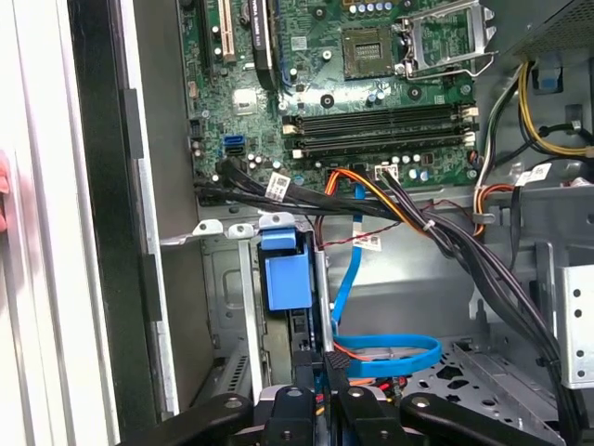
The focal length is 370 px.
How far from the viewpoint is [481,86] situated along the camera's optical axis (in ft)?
1.050

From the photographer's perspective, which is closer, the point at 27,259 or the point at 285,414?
the point at 285,414

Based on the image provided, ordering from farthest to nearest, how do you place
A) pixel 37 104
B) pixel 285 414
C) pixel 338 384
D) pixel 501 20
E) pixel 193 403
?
pixel 37 104
pixel 501 20
pixel 193 403
pixel 338 384
pixel 285 414

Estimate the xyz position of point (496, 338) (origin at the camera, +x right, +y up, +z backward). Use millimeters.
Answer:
(173, -96, -315)

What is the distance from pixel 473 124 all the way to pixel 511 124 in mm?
51

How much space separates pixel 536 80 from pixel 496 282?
207mm

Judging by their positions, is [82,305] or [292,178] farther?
[82,305]

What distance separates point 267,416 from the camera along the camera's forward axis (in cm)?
10.9

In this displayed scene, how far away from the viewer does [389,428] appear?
0.091 meters

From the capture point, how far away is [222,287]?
337 mm

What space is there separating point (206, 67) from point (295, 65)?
7.5cm

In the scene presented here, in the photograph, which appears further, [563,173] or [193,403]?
[563,173]

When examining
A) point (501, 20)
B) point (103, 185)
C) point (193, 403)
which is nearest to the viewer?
point (103, 185)

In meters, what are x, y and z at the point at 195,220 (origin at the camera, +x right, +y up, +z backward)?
(-0.086, 0.006, -0.319)

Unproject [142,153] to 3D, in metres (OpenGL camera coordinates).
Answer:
(-0.070, 0.034, -0.169)

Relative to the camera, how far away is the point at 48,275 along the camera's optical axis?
0.346 metres

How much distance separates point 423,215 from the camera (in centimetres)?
26.9

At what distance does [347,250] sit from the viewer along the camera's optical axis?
0.339 m

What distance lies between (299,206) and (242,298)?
0.406 ft

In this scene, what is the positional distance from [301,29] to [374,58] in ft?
0.220

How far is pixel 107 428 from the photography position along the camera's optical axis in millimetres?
352

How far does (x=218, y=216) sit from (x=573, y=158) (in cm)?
28.2

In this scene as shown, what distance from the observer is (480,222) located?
29.3 centimetres
